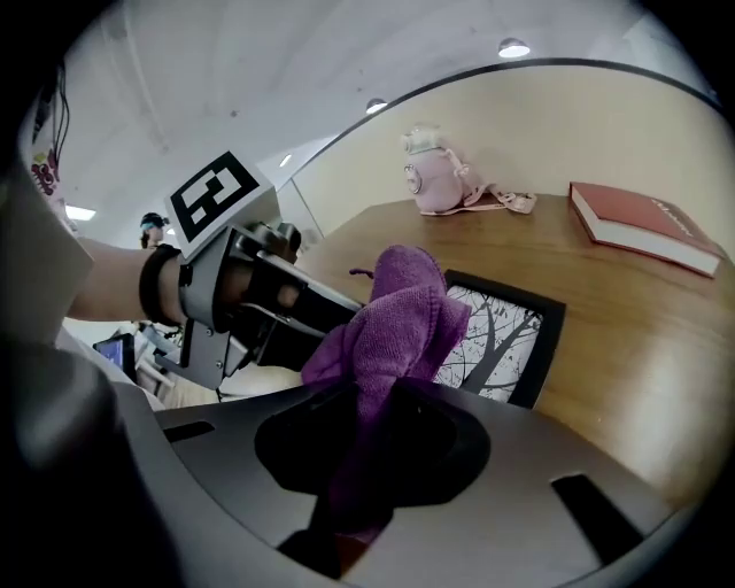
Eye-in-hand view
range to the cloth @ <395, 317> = 10.2 centimetres.
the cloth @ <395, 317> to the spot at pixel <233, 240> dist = 9.9 centimetres.
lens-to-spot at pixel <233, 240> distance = 7.3 centimetres.
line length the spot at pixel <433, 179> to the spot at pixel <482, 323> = 27.6 centimetres.
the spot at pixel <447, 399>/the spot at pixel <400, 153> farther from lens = The spot at pixel <400, 153>.
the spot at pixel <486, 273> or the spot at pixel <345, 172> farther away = The spot at pixel <345, 172>.
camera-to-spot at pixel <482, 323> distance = 12.0 centimetres.
